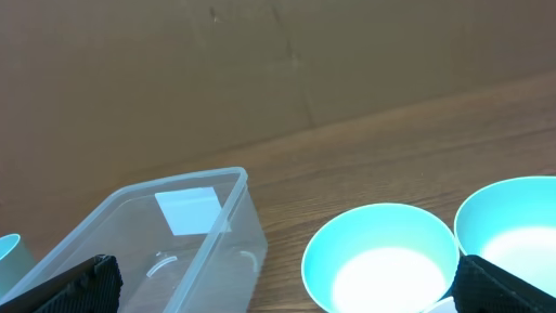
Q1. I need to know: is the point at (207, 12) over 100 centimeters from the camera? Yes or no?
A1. No.

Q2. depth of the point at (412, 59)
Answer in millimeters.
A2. 545 millimeters.

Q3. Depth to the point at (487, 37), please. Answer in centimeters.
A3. 51.3 centimeters.

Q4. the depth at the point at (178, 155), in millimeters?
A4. 708 millimeters.

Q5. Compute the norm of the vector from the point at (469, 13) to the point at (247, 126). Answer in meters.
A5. 0.398 meters.

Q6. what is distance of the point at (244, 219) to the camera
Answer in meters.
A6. 0.340 meters.

